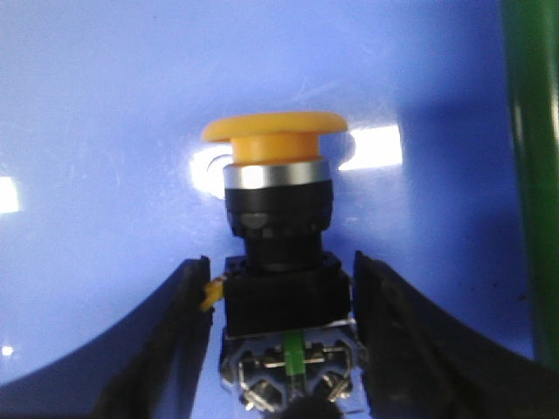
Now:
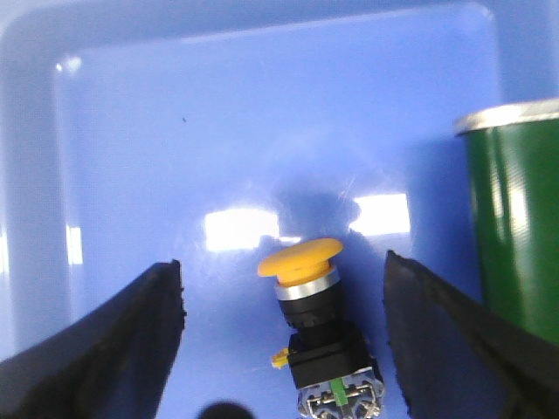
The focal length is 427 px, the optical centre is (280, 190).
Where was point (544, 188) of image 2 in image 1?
out of view
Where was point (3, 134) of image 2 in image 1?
out of view
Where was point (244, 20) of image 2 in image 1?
out of view
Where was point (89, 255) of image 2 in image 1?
out of view
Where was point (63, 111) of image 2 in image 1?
out of view
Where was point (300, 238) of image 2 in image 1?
hidden
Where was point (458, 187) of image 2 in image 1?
[464, 72]
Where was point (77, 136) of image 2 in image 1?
out of view
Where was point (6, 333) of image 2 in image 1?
out of view
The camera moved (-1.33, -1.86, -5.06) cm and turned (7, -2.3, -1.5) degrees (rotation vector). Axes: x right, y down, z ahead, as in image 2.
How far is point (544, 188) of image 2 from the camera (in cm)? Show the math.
Match in image 1: out of view, so can't triangulate
Estimated depth ≈ 12.9 cm
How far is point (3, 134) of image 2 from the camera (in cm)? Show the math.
Match in image 1: out of view, so can't triangulate
Estimated depth ≈ 19.6 cm
